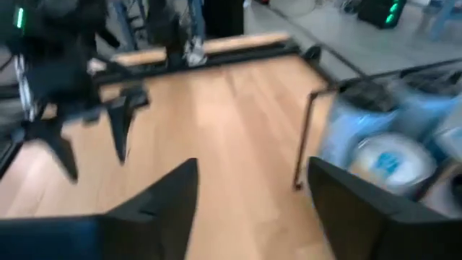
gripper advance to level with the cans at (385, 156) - 8.0 centimetres
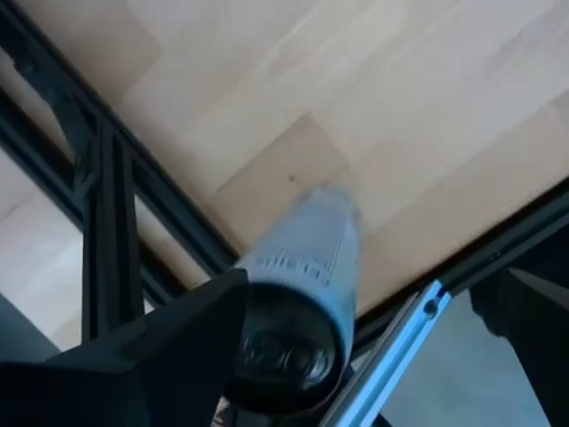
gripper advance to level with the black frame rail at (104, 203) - 11.4 centimetres
